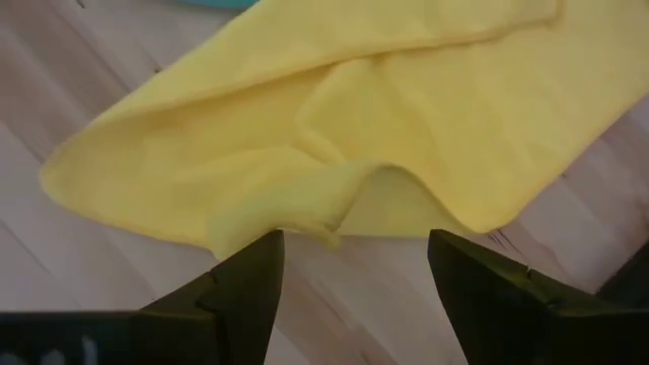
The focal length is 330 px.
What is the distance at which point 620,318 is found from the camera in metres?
0.045

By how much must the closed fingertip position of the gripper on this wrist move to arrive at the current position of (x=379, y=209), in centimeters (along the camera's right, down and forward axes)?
(2.6, -0.2, 11.4)

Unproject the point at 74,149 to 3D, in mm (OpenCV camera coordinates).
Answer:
(-168, -23, 218)

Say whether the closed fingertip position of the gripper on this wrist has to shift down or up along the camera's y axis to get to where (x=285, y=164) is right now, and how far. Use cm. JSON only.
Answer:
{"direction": "up", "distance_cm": 3.2}

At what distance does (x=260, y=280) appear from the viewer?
0.077m

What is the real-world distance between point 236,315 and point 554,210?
0.248 metres

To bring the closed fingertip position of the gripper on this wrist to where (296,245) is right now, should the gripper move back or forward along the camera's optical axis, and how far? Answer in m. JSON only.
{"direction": "forward", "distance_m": 0.117}

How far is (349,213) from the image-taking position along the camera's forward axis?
221 millimetres

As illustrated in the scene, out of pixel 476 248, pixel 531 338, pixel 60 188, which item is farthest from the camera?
pixel 60 188

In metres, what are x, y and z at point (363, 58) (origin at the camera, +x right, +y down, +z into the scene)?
(0.027, -0.089, 0.230)

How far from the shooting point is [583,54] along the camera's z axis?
0.769ft

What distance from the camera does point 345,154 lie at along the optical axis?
227 millimetres

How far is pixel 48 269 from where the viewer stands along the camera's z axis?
221 mm

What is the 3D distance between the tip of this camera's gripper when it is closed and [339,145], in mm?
127

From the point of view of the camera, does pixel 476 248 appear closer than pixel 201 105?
Yes

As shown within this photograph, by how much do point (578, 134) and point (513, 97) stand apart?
5.3 centimetres

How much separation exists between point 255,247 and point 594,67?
0.910 ft

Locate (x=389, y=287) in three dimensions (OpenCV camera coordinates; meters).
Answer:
(0.044, 0.071, 0.227)

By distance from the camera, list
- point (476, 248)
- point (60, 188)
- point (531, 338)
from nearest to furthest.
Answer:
point (531, 338)
point (476, 248)
point (60, 188)

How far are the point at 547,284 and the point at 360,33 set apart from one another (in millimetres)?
204

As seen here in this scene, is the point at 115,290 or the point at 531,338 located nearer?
the point at 531,338

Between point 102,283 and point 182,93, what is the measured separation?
0.458ft

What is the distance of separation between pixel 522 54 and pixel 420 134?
9.7cm

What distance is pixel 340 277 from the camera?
226 millimetres

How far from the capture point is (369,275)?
22.7cm

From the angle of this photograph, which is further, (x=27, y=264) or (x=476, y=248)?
(x=27, y=264)

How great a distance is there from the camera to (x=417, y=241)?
9.03 inches
